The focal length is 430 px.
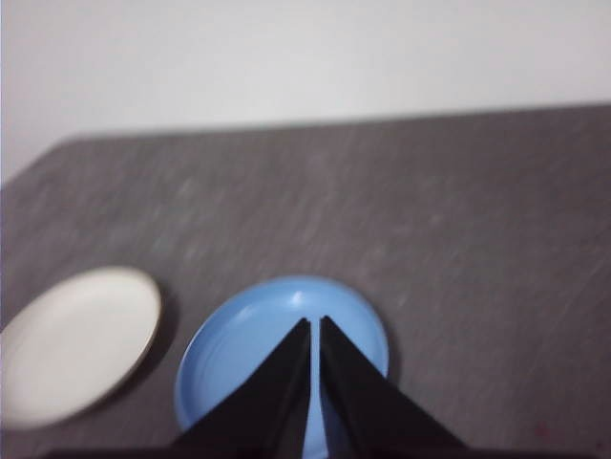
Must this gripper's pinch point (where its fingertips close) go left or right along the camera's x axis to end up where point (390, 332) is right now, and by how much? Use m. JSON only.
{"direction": "right", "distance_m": 0.076}

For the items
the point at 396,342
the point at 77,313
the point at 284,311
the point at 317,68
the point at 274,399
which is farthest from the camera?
the point at 317,68

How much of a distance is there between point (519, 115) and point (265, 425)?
2.321 ft

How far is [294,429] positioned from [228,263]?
1.547 ft

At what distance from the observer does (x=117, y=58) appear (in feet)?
2.579

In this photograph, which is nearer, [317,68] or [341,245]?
[341,245]

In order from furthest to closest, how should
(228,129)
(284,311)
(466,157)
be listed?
(228,129) > (466,157) > (284,311)

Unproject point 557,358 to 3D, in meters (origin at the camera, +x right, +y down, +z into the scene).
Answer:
(0.212, 0.113, 0.376)

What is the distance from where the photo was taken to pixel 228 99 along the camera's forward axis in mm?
790

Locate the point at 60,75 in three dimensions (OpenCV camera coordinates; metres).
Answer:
(-0.490, -0.297, 0.838)

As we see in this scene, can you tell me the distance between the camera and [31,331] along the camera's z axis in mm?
510

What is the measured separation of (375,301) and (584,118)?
1.439ft

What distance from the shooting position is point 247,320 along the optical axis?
1.530 feet

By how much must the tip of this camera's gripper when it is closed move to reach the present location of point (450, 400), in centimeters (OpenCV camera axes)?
(11.6, 11.7, 24.5)

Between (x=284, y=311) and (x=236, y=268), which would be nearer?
(x=284, y=311)

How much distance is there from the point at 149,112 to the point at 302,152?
34.8 centimetres

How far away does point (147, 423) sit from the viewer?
1.340 ft

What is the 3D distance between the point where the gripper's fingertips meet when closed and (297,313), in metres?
0.347

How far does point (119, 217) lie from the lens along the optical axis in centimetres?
67.7

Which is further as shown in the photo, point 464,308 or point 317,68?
point 317,68

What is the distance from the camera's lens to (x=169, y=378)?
1.446 ft

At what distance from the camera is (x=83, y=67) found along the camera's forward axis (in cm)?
81.5

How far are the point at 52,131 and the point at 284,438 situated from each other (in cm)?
105.9

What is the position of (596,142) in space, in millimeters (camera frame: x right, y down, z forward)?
(380, -115, 581)

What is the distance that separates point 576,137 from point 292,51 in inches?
17.37

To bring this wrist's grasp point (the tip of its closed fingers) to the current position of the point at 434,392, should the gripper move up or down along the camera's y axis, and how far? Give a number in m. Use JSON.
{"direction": "down", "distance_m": 0.113}

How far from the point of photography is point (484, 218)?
0.518 meters
